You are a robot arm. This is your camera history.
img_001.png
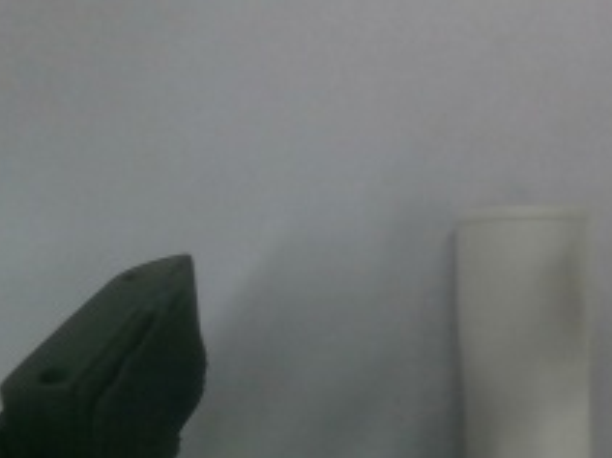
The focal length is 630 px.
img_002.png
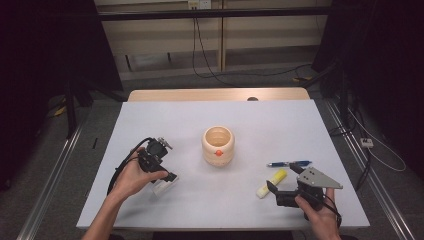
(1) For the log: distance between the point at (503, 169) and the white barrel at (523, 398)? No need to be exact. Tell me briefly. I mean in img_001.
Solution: ~5 centimetres
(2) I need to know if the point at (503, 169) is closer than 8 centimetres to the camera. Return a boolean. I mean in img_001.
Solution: False
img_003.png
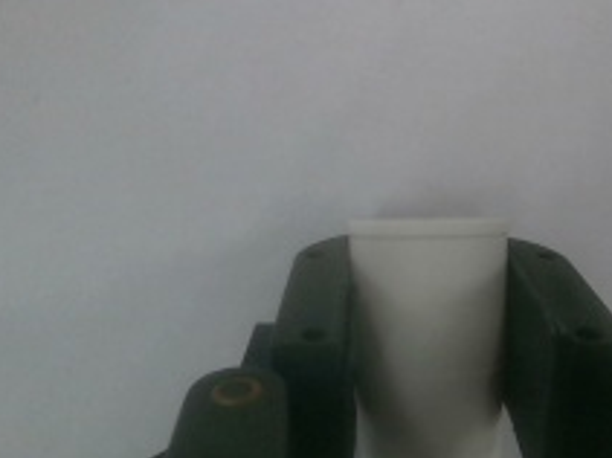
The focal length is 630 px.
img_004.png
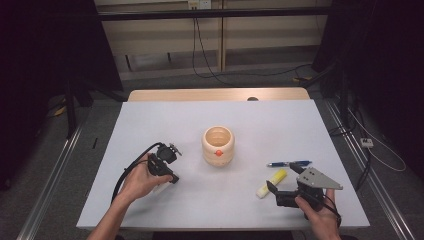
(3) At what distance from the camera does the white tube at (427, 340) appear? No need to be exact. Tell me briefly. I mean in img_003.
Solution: Approximately 8 centimetres.
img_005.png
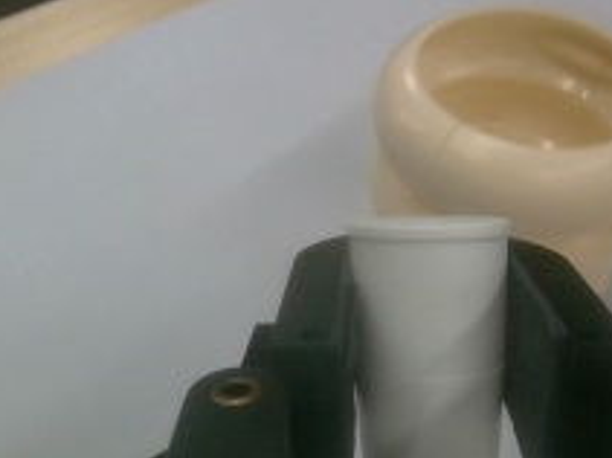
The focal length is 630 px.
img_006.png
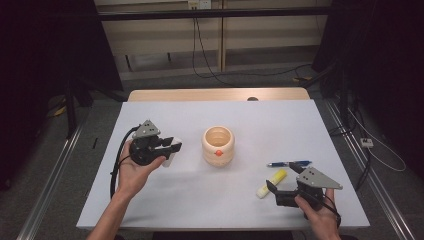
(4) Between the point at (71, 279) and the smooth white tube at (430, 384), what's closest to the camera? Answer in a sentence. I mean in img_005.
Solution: Pretty sure it's the smooth white tube at (430, 384).
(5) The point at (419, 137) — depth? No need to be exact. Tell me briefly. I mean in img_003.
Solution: Looks like 11 centimetres.
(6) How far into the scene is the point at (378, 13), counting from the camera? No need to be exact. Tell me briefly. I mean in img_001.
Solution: Depth: 14 centimetres.
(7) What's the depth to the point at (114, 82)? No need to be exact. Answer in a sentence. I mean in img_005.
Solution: The camera is 37 centimetres from the point at (114, 82).
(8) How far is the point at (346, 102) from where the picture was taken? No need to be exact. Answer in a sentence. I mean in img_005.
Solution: It's 35 centimetres away.
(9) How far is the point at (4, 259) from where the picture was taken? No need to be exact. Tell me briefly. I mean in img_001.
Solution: Looks like 13 centimetres.
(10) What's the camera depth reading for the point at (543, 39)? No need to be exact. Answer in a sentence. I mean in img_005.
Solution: I'd estimate 24 centimetres.
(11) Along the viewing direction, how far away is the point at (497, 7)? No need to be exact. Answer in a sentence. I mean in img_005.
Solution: It's about 23 centimetres away.
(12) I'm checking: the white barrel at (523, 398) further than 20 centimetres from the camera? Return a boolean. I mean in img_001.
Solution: False
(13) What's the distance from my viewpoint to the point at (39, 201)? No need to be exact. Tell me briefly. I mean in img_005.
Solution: About 31 centimetres from the camera.
